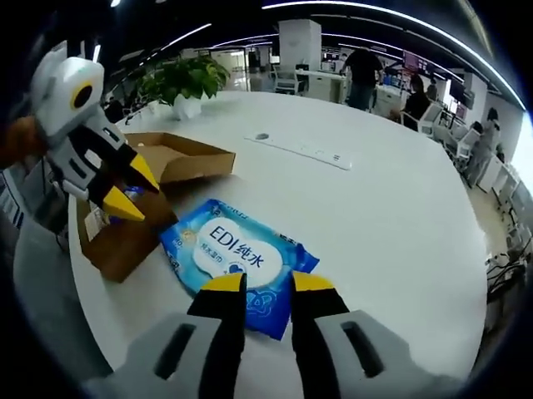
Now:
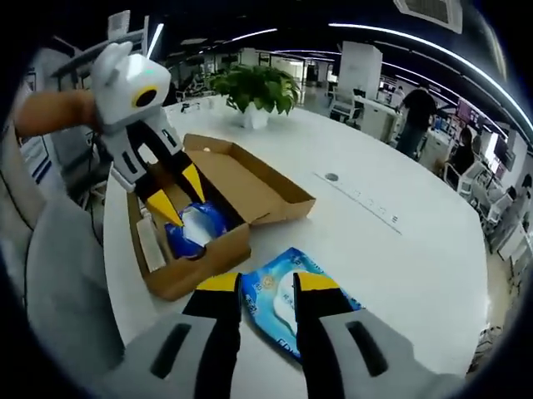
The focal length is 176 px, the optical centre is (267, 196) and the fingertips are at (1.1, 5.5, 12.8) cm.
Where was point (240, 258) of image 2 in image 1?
[166, 223]
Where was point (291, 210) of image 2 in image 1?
[203, 166]
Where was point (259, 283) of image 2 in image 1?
[178, 238]
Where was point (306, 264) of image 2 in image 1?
[225, 211]
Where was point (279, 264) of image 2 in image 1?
[197, 217]
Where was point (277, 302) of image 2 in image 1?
[197, 254]
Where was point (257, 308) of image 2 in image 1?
[179, 264]
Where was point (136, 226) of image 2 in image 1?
[84, 221]
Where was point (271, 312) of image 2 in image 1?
[193, 266]
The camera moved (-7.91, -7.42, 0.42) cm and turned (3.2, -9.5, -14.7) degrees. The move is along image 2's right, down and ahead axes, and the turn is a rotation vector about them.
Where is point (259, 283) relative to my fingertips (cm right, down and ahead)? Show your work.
In image 1: (178, 238)
Lens distortion: too large to triangulate
Depth by eye ≈ 20.7 cm
Right of the camera ≈ -1.0 cm
Down from the camera ≈ 11.2 cm
Offset = (right, down, depth) − fingertips = (-1.0, 11.2, 20.7) − (1.1, 5.5, 12.8) = (-2.1, 5.7, 7.9) cm
Would the fingertips close on that exact spot? no
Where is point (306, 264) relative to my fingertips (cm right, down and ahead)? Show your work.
In image 1: (225, 211)
Lens distortion: too large to triangulate
Depth by eye ≈ 23.1 cm
Right of the camera ≈ 5.6 cm
Down from the camera ≈ 9.7 cm
Offset = (right, down, depth) − fingertips = (5.6, 9.7, 23.1) − (1.1, 5.5, 12.8) = (4.5, 4.2, 10.3) cm
Would the fingertips close on that exact spot? no
